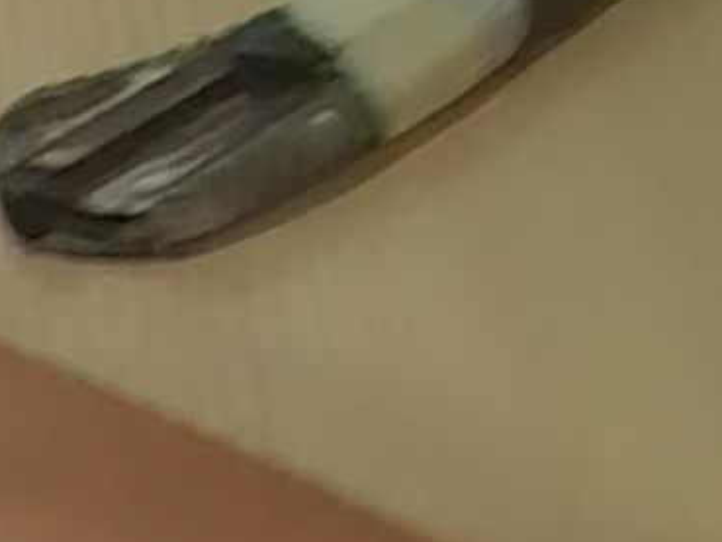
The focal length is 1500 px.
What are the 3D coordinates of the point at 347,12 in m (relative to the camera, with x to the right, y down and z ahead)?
(-0.002, -0.041, 0.238)

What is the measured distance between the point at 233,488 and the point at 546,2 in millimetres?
123

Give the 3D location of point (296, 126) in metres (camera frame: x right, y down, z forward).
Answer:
(-0.010, -0.022, 0.230)

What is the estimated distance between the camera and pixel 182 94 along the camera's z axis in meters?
0.236

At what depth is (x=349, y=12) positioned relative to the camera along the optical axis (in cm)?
23.8

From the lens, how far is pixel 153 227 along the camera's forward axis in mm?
225

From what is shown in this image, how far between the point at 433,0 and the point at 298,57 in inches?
0.94

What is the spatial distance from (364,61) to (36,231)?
5.8 cm

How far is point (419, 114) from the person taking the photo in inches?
9.51

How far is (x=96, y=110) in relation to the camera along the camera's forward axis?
0.765 ft

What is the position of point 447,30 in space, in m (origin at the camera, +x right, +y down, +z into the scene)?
(0.014, -0.038, 0.239)

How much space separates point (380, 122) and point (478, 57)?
0.074 feet

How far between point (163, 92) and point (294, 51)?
22mm

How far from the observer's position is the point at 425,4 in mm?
237

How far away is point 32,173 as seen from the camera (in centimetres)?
22.7

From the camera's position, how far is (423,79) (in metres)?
0.239

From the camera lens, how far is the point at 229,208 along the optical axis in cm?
22.8
